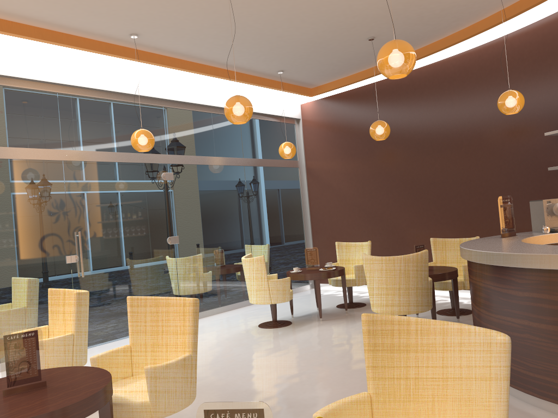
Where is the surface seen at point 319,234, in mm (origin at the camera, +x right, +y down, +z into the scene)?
(811, 513, 9789)

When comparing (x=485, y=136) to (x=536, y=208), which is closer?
(x=536, y=208)

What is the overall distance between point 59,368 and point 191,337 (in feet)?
2.70

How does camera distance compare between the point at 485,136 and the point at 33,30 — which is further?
the point at 485,136

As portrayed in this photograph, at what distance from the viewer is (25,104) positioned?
238 inches

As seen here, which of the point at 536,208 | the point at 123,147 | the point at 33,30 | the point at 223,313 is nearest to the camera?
the point at 536,208

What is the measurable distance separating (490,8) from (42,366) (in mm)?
6528

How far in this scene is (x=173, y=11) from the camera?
222 inches

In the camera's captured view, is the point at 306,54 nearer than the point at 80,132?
No

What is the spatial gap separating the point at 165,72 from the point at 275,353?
4546 millimetres

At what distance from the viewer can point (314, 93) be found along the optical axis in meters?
9.51

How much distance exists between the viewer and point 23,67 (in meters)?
5.98

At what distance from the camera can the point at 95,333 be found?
647 centimetres

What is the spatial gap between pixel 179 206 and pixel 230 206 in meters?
1.08

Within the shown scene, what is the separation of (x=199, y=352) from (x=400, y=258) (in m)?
2.58

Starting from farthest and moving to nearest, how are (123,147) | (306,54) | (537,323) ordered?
(306,54) → (123,147) → (537,323)

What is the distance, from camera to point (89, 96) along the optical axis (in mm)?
6668

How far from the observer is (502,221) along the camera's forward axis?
4.83 metres

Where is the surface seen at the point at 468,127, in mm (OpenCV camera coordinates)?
(2920, -1256, 7452)

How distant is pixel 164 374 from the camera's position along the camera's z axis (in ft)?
9.54

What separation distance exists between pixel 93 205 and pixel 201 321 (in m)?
2.43

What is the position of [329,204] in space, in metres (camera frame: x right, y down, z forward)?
(1.00, -0.08, 9.58)

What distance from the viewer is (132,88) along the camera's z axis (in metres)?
7.09
